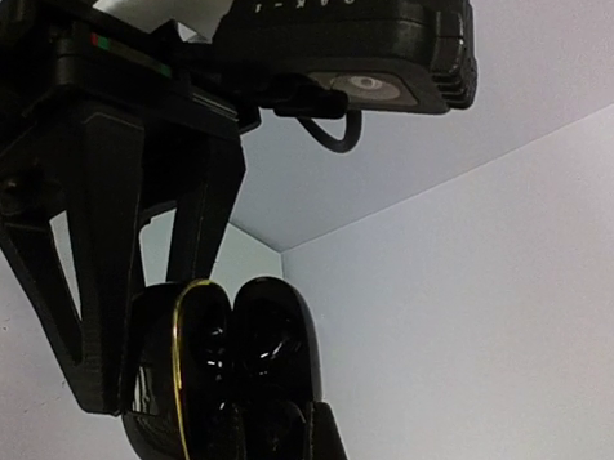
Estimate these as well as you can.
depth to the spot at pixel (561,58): 0.52 m
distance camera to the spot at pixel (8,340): 0.34 m
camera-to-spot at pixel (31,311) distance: 0.37 m
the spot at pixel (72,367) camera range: 0.10 m
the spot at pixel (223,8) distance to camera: 0.10 m
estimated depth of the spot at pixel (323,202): 0.75 m
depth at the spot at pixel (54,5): 0.08 m
